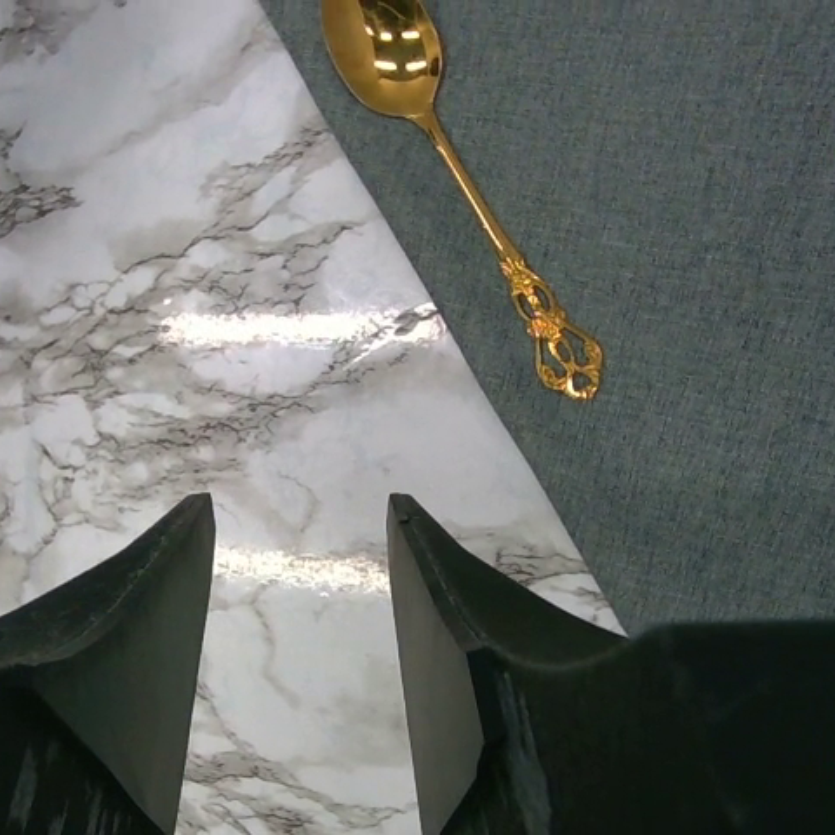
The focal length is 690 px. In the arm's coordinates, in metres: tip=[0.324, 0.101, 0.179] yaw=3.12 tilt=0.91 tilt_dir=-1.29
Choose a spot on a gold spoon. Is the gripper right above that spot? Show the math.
Gold spoon: at (385, 47)
Going straight down, the gripper lands at: (445, 457)
Error right in the image ≈ -0.018 m
Error up in the image ≈ 0.170 m
Image right, in the arm's axes = (cos(yaw), sin(yaw)) = (cos(3.12), sin(3.12)) = (-1.000, 0.022)
Image up, in the arm's axes = (-sin(yaw), cos(yaw)) = (-0.022, -1.000)
Move = error right × image right + error up × image up = -0.018 × (-1.000, 0.022) + 0.170 × (-0.022, -1.000) = (0.014, -0.170) m
New position = tip + move = (0.324, 0.101) + (0.014, -0.170) = (0.338, -0.069) m
Length of the move = √(0.014² + (-0.170)²) = 0.171 m
Lined up (within 0.02 m)? 0.171 ≥ 0.02, so no
